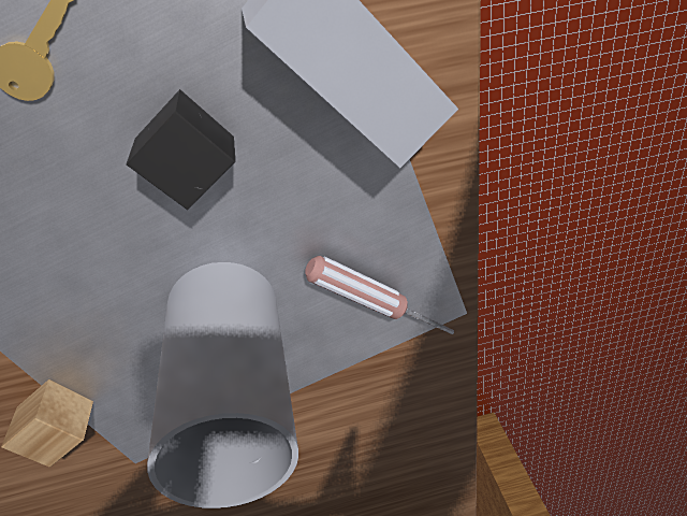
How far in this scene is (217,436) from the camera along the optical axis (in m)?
0.288

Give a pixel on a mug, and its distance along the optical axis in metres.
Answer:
[219, 381], 0.238 metres

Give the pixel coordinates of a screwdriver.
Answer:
[361,289]

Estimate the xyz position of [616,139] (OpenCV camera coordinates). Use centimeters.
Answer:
(58.9, -25.6, 114.9)

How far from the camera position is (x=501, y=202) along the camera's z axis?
1181mm

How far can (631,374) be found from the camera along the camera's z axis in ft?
5.332

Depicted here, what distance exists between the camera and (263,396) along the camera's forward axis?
24.0 centimetres

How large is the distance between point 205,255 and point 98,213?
0.202 feet

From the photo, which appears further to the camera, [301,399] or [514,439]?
[514,439]

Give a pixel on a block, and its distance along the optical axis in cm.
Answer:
[354, 69], 22.5 cm

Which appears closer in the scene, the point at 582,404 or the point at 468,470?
the point at 468,470

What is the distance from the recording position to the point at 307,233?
318mm

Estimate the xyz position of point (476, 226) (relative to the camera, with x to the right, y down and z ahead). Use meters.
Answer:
(0.085, -0.020, 0.340)

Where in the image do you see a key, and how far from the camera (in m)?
[31, 57], 0.236 m

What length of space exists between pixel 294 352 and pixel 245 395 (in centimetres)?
13.4

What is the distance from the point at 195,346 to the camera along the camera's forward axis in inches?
10.19

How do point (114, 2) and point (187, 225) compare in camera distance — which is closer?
point (114, 2)

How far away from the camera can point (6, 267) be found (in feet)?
0.959

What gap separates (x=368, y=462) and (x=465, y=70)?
326 mm

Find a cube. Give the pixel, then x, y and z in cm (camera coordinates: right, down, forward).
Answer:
(183, 151), at (-7.3, -4.8, 24.1)

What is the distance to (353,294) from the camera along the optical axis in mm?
327

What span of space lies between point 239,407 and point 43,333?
166 millimetres
